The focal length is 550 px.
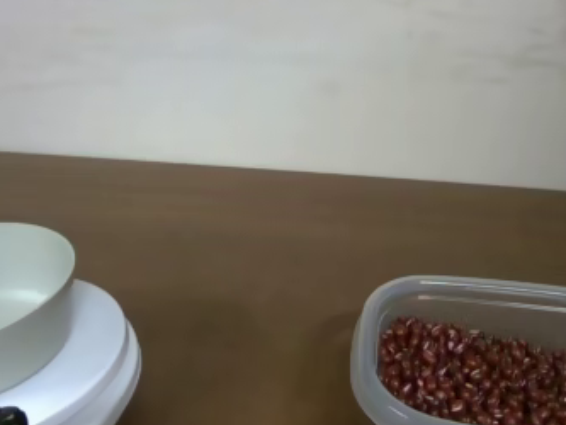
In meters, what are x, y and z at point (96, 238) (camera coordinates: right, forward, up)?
(-0.167, 0.501, -0.024)

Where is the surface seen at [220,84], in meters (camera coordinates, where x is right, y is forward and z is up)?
(-0.067, 0.610, 0.139)

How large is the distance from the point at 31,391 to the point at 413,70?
0.453 m

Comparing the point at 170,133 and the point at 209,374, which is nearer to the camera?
the point at 209,374

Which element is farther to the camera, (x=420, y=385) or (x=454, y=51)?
(x=454, y=51)

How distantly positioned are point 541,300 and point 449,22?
1.114 feet

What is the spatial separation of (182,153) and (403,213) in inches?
10.67

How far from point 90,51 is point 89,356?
421 mm

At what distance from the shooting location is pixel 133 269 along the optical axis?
1.499 feet

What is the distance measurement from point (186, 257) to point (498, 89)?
1.160 feet

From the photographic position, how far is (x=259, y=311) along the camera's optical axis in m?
0.405

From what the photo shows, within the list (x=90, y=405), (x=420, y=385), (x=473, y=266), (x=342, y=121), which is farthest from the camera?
(x=342, y=121)

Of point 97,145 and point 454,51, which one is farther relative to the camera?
point 97,145

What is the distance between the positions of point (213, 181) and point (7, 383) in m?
0.367

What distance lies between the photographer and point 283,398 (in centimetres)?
32.7

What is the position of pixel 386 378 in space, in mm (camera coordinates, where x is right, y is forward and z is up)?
(50, 260, -80)

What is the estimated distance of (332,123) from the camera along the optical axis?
0.605 metres

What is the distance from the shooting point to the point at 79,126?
2.185 ft

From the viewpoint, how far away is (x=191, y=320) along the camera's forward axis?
39.6 centimetres

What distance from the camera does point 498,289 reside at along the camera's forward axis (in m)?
0.299

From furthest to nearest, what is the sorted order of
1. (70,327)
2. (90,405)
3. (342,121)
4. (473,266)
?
(342,121)
(473,266)
(70,327)
(90,405)

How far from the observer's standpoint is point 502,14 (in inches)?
20.77

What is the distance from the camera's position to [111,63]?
0.625m
